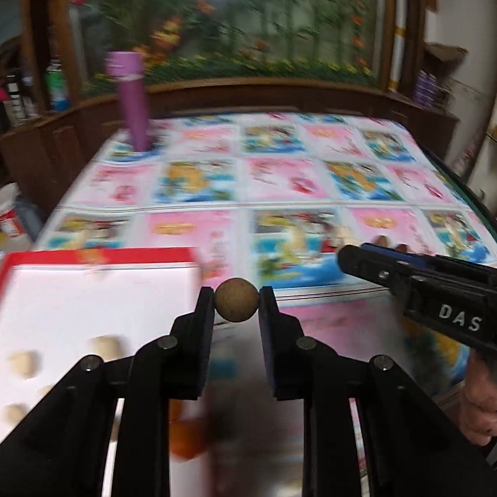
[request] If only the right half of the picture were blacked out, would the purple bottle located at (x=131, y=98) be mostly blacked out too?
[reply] No.
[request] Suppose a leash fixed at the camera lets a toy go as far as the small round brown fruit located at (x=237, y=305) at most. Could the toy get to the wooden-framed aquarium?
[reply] No.
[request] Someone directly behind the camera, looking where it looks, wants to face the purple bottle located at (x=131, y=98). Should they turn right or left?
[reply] Left.
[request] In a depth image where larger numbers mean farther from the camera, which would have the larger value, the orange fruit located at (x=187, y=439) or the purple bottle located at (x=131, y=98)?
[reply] The purple bottle.
